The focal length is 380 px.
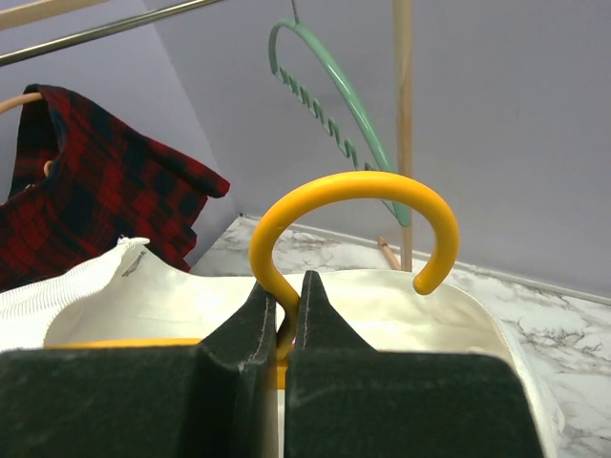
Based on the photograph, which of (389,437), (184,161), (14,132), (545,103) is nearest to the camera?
(389,437)

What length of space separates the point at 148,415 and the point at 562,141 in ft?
2.104

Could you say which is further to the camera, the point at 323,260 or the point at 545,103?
the point at 323,260

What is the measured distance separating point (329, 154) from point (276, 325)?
69.6 cm

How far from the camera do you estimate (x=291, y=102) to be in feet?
2.368

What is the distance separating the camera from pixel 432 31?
51.7cm

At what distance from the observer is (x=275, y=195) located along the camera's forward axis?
934 millimetres

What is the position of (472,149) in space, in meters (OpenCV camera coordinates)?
(0.266, -0.133, 0.606)

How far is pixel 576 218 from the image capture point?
59.5 centimetres

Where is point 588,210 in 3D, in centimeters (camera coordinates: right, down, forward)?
(43.6, -3.2, 57.6)

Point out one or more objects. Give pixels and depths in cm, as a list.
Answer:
- yellow hook [353,190]: 9.0 cm

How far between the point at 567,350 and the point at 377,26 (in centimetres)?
59.1

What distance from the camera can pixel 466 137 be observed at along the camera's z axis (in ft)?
1.961

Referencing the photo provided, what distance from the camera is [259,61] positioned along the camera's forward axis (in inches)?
27.26

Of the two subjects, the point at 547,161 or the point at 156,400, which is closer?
the point at 156,400

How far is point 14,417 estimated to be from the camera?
3.1 cm

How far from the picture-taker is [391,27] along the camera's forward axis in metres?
0.542

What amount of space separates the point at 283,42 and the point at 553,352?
2.248ft
